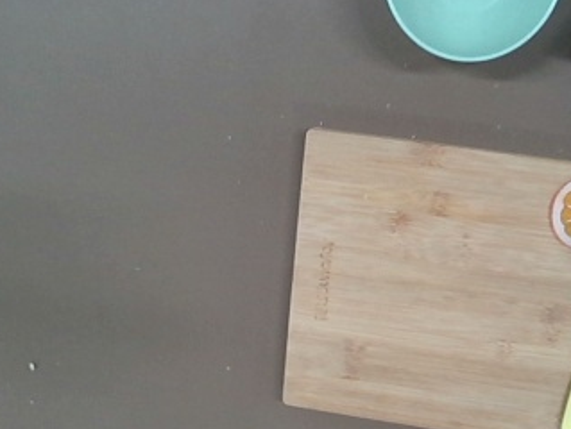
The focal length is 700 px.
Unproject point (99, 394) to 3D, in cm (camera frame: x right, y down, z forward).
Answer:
(-17.1, 16.8, 65.2)

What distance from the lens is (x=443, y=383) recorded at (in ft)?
1.833

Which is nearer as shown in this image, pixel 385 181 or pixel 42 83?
pixel 385 181

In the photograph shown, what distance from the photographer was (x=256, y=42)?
0.556 metres

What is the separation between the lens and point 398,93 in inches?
21.19

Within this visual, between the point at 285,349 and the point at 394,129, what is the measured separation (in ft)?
0.690

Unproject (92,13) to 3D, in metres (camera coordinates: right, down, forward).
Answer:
(-0.150, -0.158, 0.583)

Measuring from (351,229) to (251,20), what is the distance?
0.587 ft

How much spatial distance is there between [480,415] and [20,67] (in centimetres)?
47.8

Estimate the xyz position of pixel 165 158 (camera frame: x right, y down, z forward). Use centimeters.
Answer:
(-9.7, -4.5, 59.2)

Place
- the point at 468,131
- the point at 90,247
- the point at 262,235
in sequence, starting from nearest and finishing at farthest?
the point at 468,131
the point at 262,235
the point at 90,247

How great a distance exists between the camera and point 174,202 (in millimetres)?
598

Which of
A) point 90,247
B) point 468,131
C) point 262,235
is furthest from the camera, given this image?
point 90,247

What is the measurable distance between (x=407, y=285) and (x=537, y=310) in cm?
10.6

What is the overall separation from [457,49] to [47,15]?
0.329m

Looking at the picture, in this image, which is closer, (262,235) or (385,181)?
(385,181)

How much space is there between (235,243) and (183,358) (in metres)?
0.119

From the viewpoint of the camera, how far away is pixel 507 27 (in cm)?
48.1

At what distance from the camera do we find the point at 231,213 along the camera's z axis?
1.928 feet

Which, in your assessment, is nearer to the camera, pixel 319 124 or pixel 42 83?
pixel 319 124

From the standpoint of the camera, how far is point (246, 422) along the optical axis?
62.3cm

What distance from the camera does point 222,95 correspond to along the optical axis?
571mm

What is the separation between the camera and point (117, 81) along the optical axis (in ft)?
1.932
